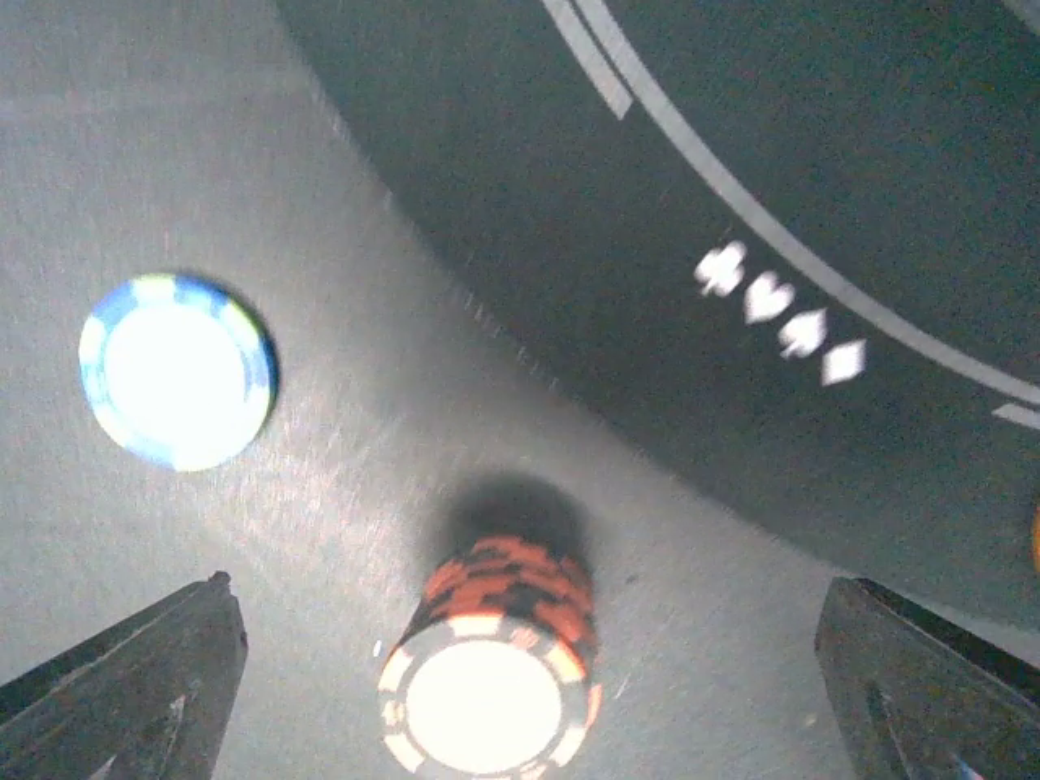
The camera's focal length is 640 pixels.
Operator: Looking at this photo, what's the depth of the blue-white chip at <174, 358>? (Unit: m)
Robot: Somewhere near 0.130 m.
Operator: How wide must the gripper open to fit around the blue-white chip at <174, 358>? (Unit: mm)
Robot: Somewhere near 41 mm.
